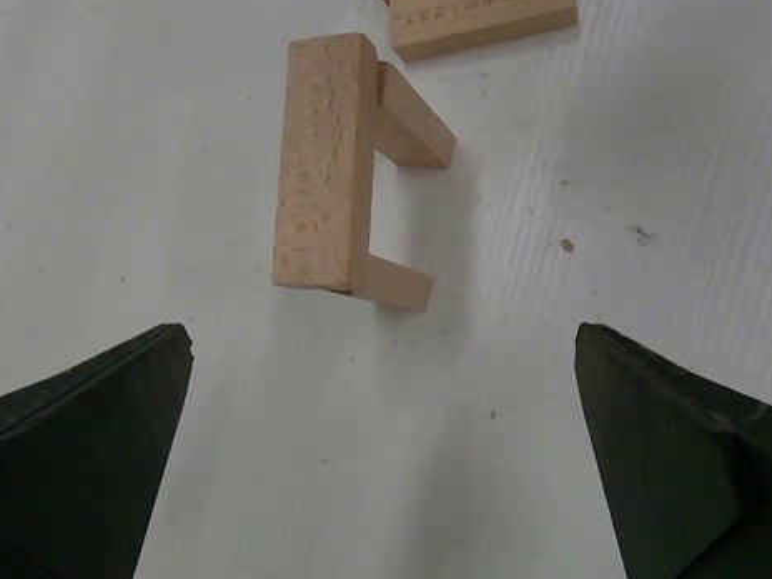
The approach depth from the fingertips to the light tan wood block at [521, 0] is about 16 cm.
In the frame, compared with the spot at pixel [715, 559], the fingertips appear higher.
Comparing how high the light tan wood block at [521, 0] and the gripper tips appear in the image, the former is higher.
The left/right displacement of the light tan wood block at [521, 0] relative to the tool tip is 5 cm to the right.
